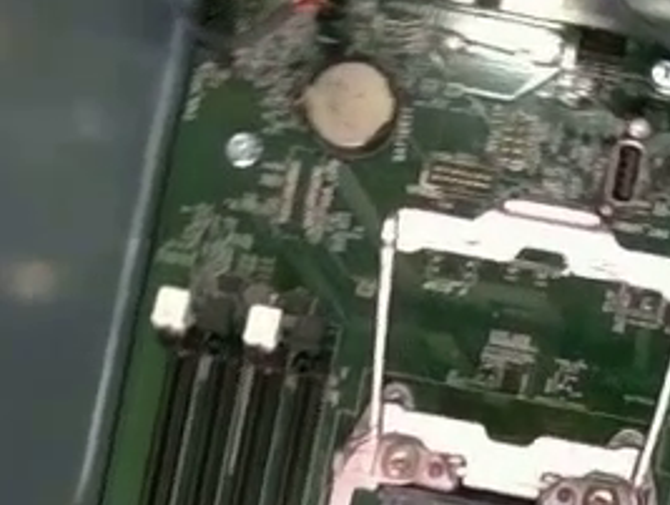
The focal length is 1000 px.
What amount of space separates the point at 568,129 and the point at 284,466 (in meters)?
0.102

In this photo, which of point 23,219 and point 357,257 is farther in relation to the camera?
point 357,257

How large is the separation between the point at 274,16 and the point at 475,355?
87 mm

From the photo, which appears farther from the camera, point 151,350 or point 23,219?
point 151,350

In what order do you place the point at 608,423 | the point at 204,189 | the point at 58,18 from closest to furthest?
1. the point at 58,18
2. the point at 608,423
3. the point at 204,189

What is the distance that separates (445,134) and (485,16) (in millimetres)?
30

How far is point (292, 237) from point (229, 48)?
0.047 meters

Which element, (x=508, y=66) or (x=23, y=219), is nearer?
(x=23, y=219)

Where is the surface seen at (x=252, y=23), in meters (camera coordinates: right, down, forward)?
(-0.019, -0.054, 0.248)

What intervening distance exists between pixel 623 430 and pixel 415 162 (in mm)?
80

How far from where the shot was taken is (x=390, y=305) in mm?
235

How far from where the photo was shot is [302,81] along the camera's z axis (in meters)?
0.240

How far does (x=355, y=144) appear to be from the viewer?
235mm

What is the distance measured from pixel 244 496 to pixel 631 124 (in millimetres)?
121

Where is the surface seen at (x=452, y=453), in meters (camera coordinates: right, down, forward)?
(0.026, 0.045, 0.221)

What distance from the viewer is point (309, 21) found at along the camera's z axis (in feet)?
0.807

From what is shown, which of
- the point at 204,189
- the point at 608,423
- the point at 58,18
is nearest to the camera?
the point at 58,18

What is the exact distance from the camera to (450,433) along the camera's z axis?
8.60 inches

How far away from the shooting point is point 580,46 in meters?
0.231

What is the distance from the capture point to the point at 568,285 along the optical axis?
22.9 centimetres

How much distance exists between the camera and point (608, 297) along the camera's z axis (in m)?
0.226

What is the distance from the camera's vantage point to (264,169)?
244 mm

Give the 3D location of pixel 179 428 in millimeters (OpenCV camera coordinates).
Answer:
(-35, 41, 235)
